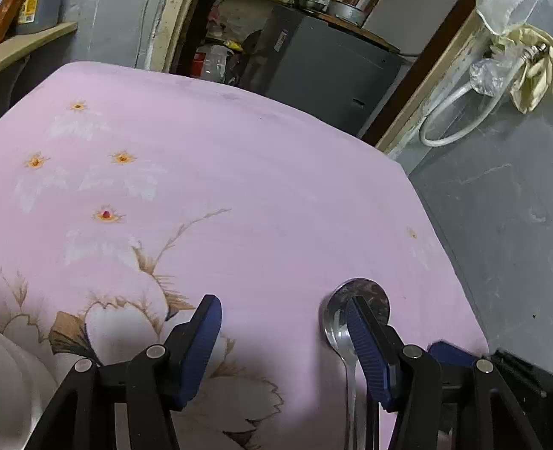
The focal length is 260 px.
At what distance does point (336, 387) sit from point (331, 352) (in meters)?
0.021

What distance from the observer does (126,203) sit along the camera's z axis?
0.133m

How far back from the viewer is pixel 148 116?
17.9 centimetres

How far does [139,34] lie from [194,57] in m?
0.889

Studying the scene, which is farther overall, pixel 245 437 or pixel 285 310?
pixel 285 310

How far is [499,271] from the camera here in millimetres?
465

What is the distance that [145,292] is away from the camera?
11.1 centimetres

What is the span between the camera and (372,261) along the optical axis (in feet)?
0.629

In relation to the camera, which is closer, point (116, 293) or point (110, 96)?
point (116, 293)

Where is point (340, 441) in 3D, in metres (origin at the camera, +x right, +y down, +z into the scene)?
(0.032, 0.110, 0.097)

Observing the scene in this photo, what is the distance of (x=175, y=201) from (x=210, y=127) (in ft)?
0.278

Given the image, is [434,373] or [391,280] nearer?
[434,373]

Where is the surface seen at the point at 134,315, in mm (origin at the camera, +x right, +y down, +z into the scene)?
(-66, 41, 102)

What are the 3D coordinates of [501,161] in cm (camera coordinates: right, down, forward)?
(59.0, -17.6, 48.7)

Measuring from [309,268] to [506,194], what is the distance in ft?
2.133

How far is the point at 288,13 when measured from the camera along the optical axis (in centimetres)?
81.9

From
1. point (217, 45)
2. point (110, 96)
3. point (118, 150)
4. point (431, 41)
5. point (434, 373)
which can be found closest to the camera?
point (434, 373)

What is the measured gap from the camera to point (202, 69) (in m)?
1.221

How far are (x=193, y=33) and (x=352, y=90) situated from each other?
82.9 cm

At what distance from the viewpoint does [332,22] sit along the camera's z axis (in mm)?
733

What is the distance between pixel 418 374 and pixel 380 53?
1.126m

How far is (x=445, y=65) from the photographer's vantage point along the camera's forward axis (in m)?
0.533

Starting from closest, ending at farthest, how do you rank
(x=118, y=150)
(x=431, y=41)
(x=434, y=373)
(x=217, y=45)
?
(x=434, y=373) < (x=118, y=150) < (x=431, y=41) < (x=217, y=45)
